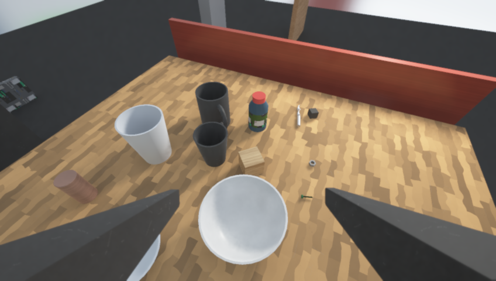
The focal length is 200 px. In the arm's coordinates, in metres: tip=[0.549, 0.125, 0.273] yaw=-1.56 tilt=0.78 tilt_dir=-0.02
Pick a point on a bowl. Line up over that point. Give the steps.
Bowl: pixel (243, 219)
Spot straight below the gripper: (248, 257)
Error right in the image ≈ -0.010 m
Error up in the image ≈ 0.065 m
Image right, in the arm's axes = (cos(yaw), sin(yaw)) = (cos(-1.56), sin(-1.56)) = (0.011, -1.000)
Image up, in the arm's axes = (-sin(yaw), cos(yaw)) = (1.000, 0.011)
Move = error right * image right + error up * image up = -0.010 * (0.011, -1.000) + 0.065 * (1.000, 0.011) = (0.065, 0.011) m
Target = tip + move = (0.549, 0.125) + (0.065, 0.011) = (0.614, 0.136) m
Distance to move = sqrt(0.065^2 + 0.011^2) = 0.066 m
Lined up before moving (within 0.02 m)? 0.066 >= 0.02, so no
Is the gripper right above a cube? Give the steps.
Cube: pixel (251, 161)
Spot straight below the gripper: (248, 257)
Error right in the image ≈ 0.006 m
Error up in the image ≈ 0.164 m
Image right, in the arm's axes = (cos(yaw), sin(yaw)) = (cos(-1.56), sin(-1.56)) = (0.011, -1.000)
Image up, in the arm's axes = (-sin(yaw), cos(yaw)) = (1.000, 0.011)
Move = error right * image right + error up * image up = 0.006 * (0.011, -1.000) + 0.164 * (1.000, 0.011) = (0.164, -0.004) m
Target = tip + move = (0.549, 0.125) + (0.164, -0.004) = (0.713, 0.121) m
Distance to move = sqrt(0.164^2 + (-0.004)^2) = 0.164 m
Lined up (within 0.02 m)? 0.164 >= 0.02, so no
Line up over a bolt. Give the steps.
Bolt: pixel (306, 196)
Spot straight below the gripper: (248, 257)
Error right in the image ≈ 0.113 m
Error up in the image ≈ 0.108 m
Image right, in the arm's axes = (cos(yaw), sin(yaw)) = (cos(-1.56), sin(-1.56)) = (0.011, -1.000)
Image up, in the arm's axes = (-sin(yaw), cos(yaw)) = (1.000, 0.011)
Move = error right * image right + error up * image up = 0.113 * (0.011, -1.000) + 0.108 * (1.000, 0.011) = (0.109, -0.112) m
Target = tip + move = (0.549, 0.125) + (0.109, -0.112) = (0.658, 0.013) m
Distance to move = sqrt(0.109^2 + (-0.112)^2) = 0.156 m
Lined up before moving (within 0.02 m)? 0.156 >= 0.02, so no
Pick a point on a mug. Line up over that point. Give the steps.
Mug: pixel (215, 105)
Spot straight below the gripper: (248, 257)
Error right in the image ≈ -0.073 m
Error up in the image ≈ 0.286 m
Image right, in the arm's axes = (cos(yaw), sin(yaw)) = (cos(-1.56), sin(-1.56)) = (0.011, -1.000)
Image up, in the arm's axes = (-sin(yaw), cos(yaw)) = (1.000, 0.011)
Move = error right * image right + error up * image up = -0.073 * (0.011, -1.000) + 0.286 * (1.000, 0.011) = (0.285, 0.076) m
Target = tip + move = (0.549, 0.125) + (0.285, 0.076) = (0.834, 0.201) m
Distance to move = sqrt(0.285^2 + 0.076^2) = 0.295 m
Lined up before moving (within 0.02 m)? 0.295 >= 0.02, so no
